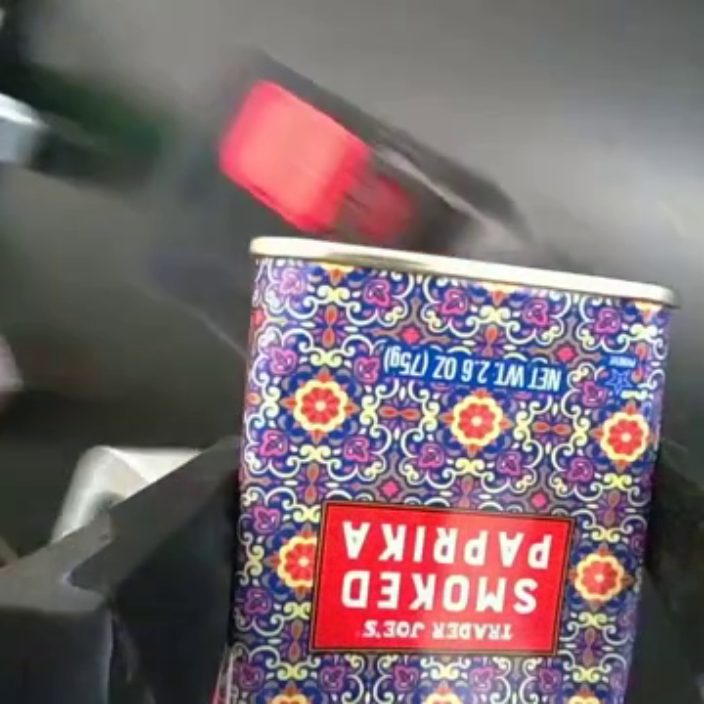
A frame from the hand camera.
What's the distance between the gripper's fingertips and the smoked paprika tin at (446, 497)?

I'd put it at 2.0 cm.

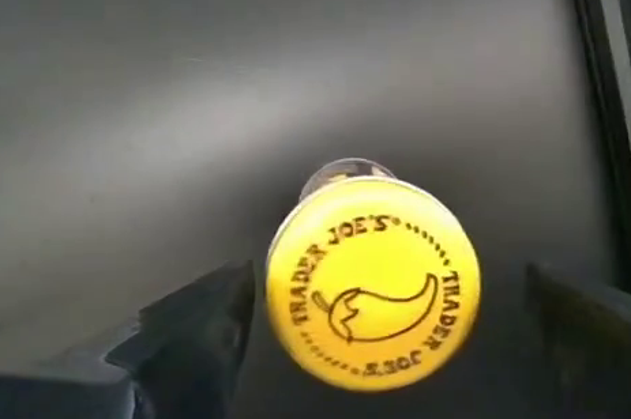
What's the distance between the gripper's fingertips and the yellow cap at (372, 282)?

I'd put it at 1.8 cm.

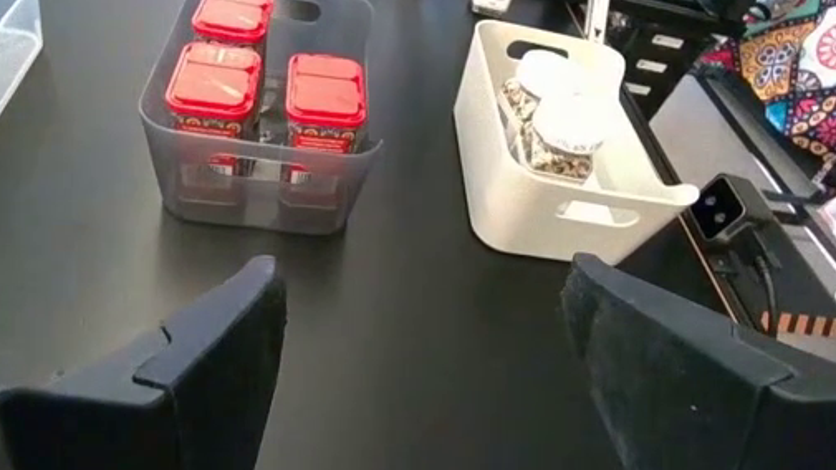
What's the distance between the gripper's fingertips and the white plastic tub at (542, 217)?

I'd put it at 26.1 cm.

